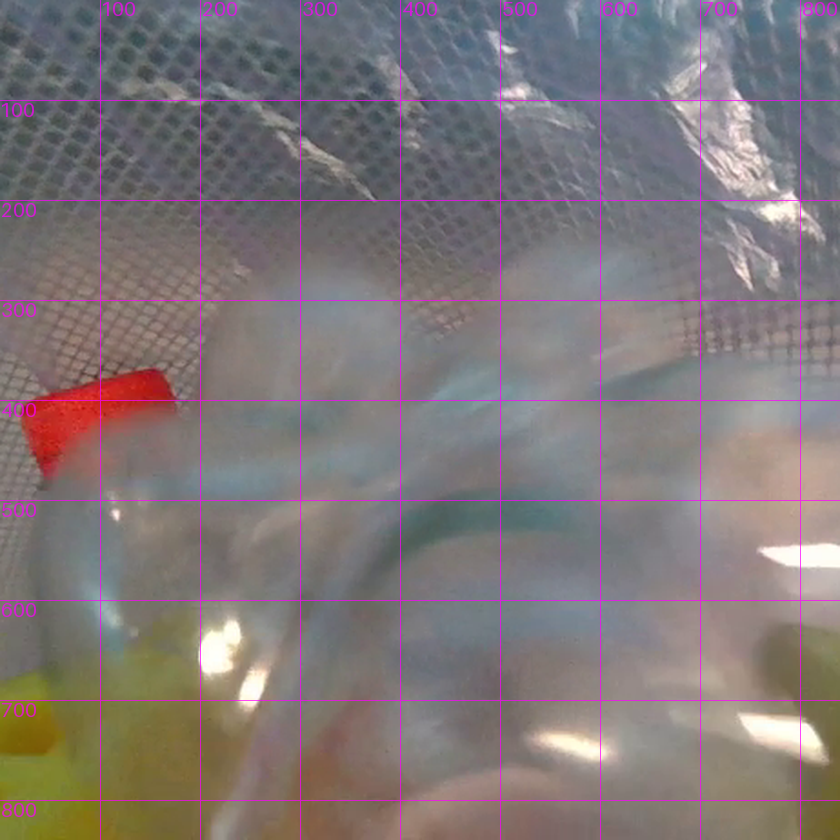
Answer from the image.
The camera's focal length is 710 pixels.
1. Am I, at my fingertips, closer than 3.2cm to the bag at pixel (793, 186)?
no
